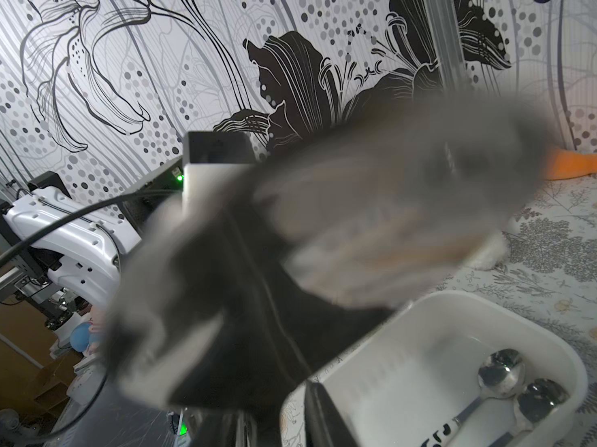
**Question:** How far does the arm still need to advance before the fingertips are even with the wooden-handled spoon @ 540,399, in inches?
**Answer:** 4.2 inches.

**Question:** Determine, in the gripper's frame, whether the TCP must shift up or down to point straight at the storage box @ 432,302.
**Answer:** The gripper should go down.

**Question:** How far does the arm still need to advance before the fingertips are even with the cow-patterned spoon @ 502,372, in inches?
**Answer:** 5.5 inches.

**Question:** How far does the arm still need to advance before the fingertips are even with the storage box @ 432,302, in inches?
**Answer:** 8.8 inches.

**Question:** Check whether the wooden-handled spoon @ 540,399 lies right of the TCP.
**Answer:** yes

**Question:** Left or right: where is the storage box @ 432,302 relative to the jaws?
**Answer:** That's right.

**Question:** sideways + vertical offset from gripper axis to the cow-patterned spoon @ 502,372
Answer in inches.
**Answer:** You'd move 9.6 inches right and 6.1 inches down.

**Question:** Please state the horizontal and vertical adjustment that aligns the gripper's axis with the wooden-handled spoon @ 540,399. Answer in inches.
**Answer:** Move 9.9 inches right and 5.9 inches down.

